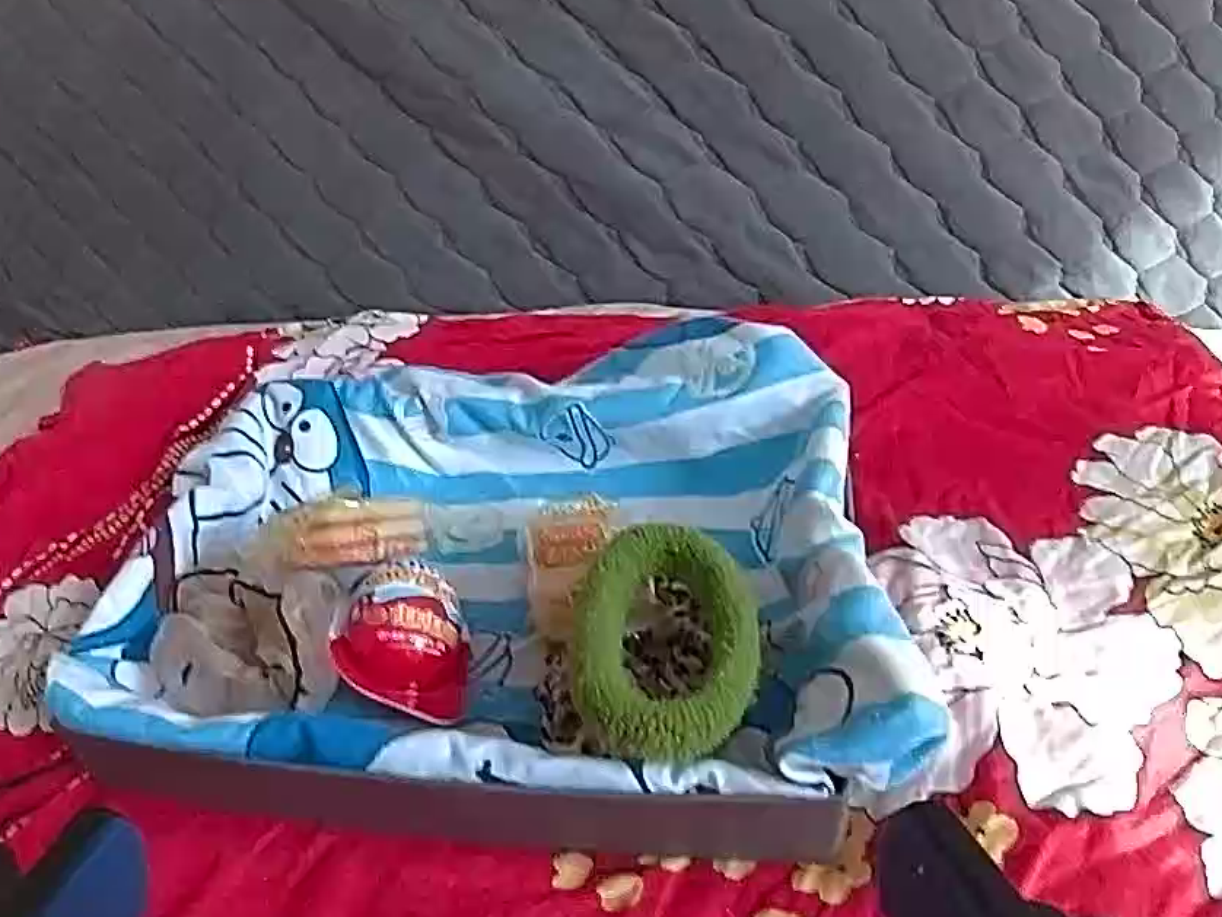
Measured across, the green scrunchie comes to 5.8 cm.
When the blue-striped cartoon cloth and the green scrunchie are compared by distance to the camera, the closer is the green scrunchie.
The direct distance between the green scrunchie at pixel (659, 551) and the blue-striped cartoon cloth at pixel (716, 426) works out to 11.7 cm.
